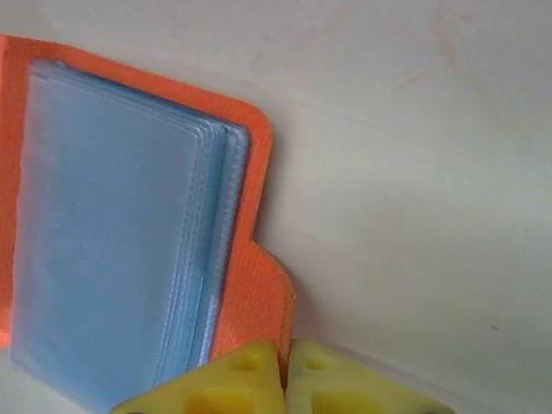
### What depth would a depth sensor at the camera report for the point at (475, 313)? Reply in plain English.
The camera is separated from the point at (475, 313) by 91 mm.

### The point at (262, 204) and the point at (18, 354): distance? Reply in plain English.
The point at (262, 204) and the point at (18, 354) are 100 mm apart.

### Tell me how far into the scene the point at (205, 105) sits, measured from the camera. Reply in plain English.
The point at (205, 105) lies at roughly 105 mm from the camera.

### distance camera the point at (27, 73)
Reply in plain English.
In camera coordinates, the point at (27, 73) has a depth of 127 mm.

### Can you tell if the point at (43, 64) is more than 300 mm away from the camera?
no

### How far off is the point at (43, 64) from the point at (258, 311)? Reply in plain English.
The segment joining the point at (258, 311) and the point at (43, 64) has a length of 88 mm.

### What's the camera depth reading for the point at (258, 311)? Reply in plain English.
The z-distance from the camera to the point at (258, 311) is 105 mm.

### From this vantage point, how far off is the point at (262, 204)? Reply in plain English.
The z-distance from the camera to the point at (262, 204) is 108 mm.

